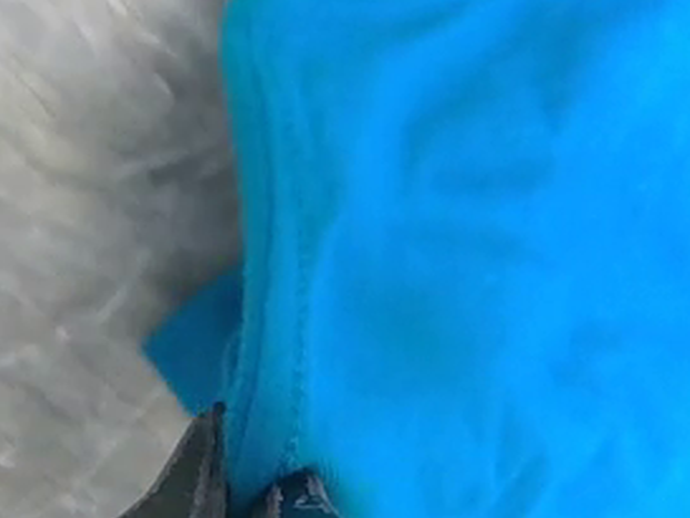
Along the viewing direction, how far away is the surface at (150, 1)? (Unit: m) 0.208 m
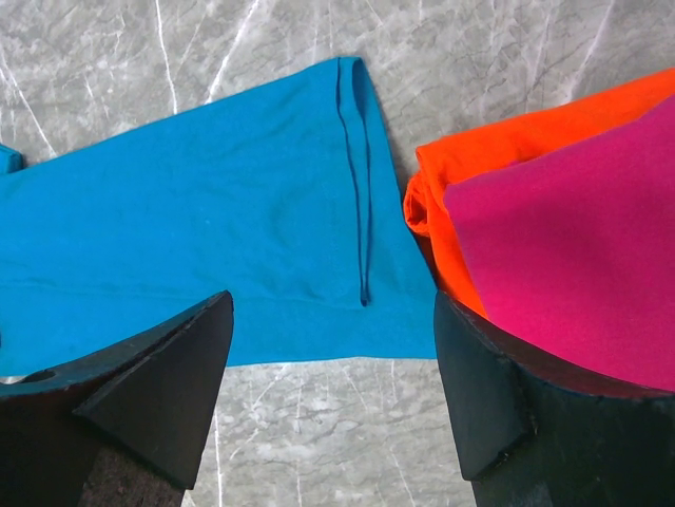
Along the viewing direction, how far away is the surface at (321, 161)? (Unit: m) 0.263 m
